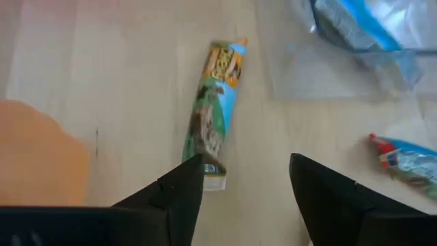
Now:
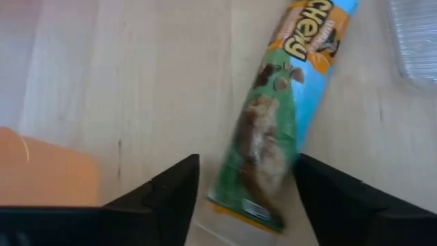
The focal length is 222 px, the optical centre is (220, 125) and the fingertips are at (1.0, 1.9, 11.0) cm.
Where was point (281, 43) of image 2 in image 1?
[209, 73]
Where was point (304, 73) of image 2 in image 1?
[223, 89]
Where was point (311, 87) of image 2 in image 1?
[228, 97]
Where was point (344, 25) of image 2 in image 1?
[241, 61]
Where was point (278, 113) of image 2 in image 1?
[213, 113]
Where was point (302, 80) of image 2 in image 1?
[223, 93]
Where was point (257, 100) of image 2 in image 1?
[201, 107]
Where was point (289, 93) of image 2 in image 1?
[217, 101]
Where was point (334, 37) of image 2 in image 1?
[237, 67]
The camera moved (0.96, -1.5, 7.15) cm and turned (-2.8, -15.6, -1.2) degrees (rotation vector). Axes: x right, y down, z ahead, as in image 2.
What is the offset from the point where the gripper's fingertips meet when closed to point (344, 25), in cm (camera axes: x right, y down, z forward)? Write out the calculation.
In image 1: (241, 61)
Lens distortion: small
With the camera's turn undone = (241, 61) rotated by (2.8, 15.6, 1.2) degrees = (308, 45)
Shift in x = 308 - 344 = -36 px
Pixels from centre = 308 - 220 = 88 px
Depth = (focal length * move right - pixels from centre * move ahead) / shift = (222 * 0.96 - 88 * 7.15) / (-36) = (213.12 - 629.2) / (-36) = -416.08 / (-36) = 11.6 cm
Right of the camera = (x - centre x) * depth / focal length = (344 - 220) * 11.6 / 222 = 6.5 cm
Down from the camera = (y - centre y) * depth / focal length = (25 - 125) * 11.6 / 222 = -5.2 cm
Offset = (right, down, depth) - fingertips = (6.5, -5.2, 11.6) - (1.0, 1.9, 11.0) = (5.5, -7.1, 0.6) cm
Would closing now pinch that exact spot? no
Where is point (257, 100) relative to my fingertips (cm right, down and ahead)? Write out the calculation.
In image 1: (201, 107)
Lens distortion: small
With the camera's turn undone = (201, 107) rotated by (2.8, 15.6, 1.2) degrees = (263, 96)
Shift in x = 263 - 257 = 6 px, too small to triangulate
Estimated depth ~ 9.9 cm
Right of the camera = (x - centre x) * depth / focal length = (257 - 220) * 9.9 / 222 = 1.7 cm
Down from the camera = (y - centre y) * depth / focal length = (100 - 125) * 9.9 / 222 = -1.1 cm
Offset = (right, down, depth) - fingertips = (1.7, -1.1, 9.9) - (1.0, 1.9, 11.0) = (0.7, -3.0, -1.1) cm
Would closing now pinch that exact spot? no
